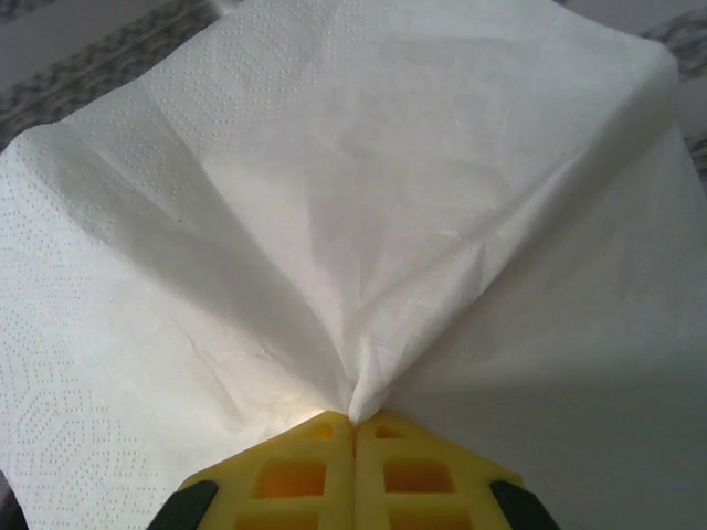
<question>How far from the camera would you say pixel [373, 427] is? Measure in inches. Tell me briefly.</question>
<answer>The range from the camera to pixel [373, 427] is 3.2in.</answer>
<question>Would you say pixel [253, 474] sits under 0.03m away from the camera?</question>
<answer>no</answer>
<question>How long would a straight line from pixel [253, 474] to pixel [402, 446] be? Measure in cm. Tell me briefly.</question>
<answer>distance from pixel [253, 474] to pixel [402, 446] is roughly 2.5cm</answer>
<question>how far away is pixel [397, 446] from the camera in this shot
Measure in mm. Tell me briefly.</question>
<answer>Pixel [397, 446] lies at roughly 74mm from the camera.</answer>
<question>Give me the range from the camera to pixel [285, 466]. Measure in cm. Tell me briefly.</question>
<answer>In this image, the depth of pixel [285, 466] is roughly 7.1cm.</answer>
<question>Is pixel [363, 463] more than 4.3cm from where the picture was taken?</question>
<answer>yes</answer>
